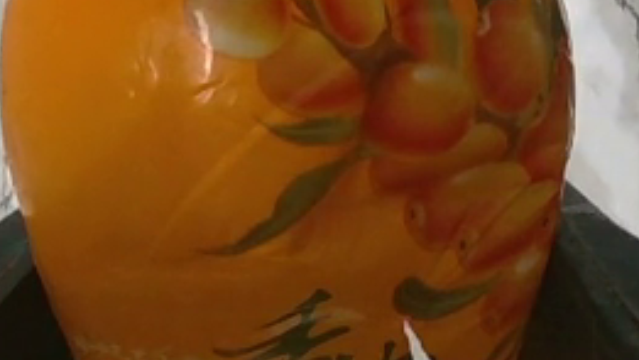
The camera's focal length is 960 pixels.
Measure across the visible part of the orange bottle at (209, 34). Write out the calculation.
True size ≈ 5.4 cm
Endpoints: (3, 34), (566, 34)
Size in pixels = 566 - 3 = 563 px
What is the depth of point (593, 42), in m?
0.294
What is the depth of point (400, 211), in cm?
8.8
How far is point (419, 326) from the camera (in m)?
0.096
